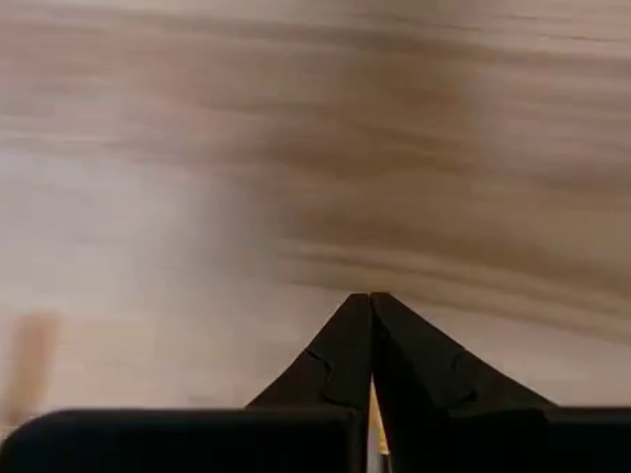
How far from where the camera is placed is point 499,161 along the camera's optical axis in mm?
102

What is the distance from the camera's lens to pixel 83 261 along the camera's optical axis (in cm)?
12.7

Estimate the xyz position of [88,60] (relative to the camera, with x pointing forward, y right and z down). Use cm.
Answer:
(11.0, -5.5, -4.3)

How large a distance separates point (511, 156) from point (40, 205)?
12.1cm

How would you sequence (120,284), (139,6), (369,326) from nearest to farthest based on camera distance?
(369,326), (139,6), (120,284)

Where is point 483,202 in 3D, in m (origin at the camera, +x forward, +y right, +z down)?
(0.106, 0.039, -0.008)

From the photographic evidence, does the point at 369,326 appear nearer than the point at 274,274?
Yes

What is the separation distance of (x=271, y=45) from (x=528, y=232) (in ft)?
0.242

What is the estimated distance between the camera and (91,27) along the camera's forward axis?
0.354ft

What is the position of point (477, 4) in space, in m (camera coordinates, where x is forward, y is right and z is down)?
(0.094, 0.034, -0.049)

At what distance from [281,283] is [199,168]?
3.5 cm

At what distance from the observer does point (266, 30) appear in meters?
0.102

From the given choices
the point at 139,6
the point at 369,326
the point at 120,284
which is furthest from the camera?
the point at 120,284

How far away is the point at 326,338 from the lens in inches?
3.11

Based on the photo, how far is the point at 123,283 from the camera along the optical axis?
127 mm

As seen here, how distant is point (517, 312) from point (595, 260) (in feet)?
0.072

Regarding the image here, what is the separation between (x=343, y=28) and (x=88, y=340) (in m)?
0.110

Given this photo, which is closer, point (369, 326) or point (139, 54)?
point (369, 326)

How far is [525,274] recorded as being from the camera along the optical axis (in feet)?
0.357

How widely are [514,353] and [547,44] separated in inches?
2.91

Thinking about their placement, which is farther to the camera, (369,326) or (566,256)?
(566,256)

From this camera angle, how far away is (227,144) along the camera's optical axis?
0.365 feet

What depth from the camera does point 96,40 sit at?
10.9 cm
